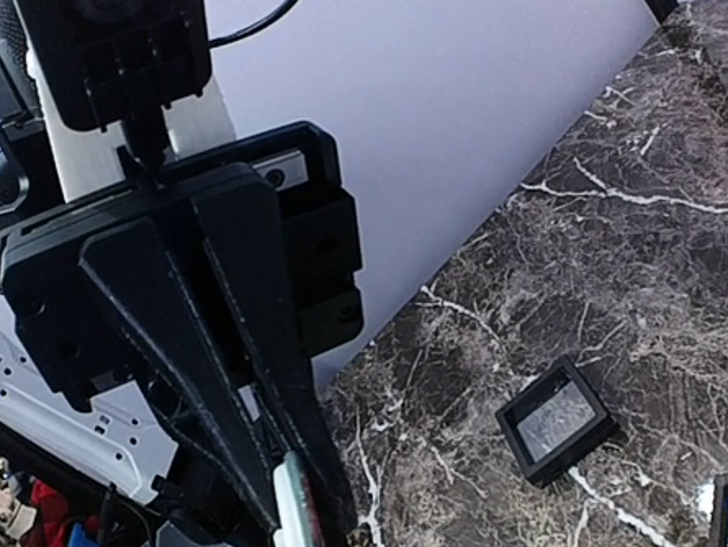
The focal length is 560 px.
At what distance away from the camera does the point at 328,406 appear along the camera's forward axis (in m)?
0.610

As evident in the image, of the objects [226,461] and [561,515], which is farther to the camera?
[561,515]

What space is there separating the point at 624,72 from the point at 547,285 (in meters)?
0.312

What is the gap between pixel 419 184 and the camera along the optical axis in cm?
63.3

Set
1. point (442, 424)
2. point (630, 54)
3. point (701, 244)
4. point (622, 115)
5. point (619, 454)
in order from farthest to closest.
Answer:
point (630, 54) > point (622, 115) > point (442, 424) > point (701, 244) > point (619, 454)

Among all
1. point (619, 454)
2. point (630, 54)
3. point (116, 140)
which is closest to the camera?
point (116, 140)

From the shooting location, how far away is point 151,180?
0.451 feet

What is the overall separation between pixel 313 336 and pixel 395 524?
0.310 meters

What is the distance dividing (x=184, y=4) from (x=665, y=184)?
0.451 metres

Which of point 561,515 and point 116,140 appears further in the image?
point 561,515

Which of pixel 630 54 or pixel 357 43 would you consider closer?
pixel 357 43

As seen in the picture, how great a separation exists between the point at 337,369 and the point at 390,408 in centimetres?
15.1

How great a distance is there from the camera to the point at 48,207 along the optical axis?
0.717 ft

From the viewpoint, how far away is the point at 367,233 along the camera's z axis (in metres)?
0.636

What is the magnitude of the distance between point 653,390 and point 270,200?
308 millimetres

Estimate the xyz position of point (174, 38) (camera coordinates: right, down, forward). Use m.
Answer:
(-0.037, -0.048, 0.101)

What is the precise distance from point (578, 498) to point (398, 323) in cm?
32.3

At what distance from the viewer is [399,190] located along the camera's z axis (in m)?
0.629

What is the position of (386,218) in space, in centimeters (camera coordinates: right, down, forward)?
(2.6, -6.2, 63.5)

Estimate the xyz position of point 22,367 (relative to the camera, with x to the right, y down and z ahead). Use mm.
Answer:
(-280, 74, 395)

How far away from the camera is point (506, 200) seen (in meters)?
0.612

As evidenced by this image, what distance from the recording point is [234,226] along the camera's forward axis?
0.122 metres

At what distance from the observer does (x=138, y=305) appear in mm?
109
